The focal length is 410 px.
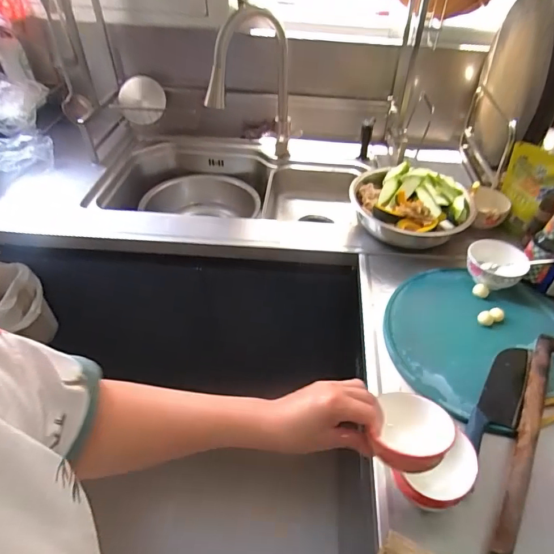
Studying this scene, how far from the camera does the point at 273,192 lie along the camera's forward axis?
1289mm

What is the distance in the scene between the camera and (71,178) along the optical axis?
1.115 meters

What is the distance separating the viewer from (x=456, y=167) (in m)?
1.209

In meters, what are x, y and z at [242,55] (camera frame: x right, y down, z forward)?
(-0.091, -0.630, 1.166)

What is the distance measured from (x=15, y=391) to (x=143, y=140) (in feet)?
3.837

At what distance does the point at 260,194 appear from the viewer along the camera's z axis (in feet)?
4.279

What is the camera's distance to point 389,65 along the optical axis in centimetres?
117.2

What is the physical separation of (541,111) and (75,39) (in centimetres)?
111.8

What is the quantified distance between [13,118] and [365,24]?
38.50 inches

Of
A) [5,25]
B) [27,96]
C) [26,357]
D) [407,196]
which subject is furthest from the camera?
[27,96]

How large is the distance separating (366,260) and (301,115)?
2.098ft

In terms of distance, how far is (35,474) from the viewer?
0.267m

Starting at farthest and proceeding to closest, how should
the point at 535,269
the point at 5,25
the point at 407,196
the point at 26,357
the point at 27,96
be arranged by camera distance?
the point at 27,96, the point at 5,25, the point at 407,196, the point at 535,269, the point at 26,357

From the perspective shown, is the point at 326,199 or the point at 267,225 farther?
the point at 326,199

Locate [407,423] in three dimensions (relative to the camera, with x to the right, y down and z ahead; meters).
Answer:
(0.152, 0.168, 0.464)

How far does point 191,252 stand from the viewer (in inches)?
36.68

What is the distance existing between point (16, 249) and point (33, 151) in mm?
292

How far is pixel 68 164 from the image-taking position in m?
1.149

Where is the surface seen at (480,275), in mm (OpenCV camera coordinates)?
(397, -5, 766)

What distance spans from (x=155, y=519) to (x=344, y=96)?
1288 millimetres

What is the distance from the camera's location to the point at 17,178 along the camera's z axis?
1.075 meters

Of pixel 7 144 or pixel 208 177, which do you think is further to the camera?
pixel 208 177
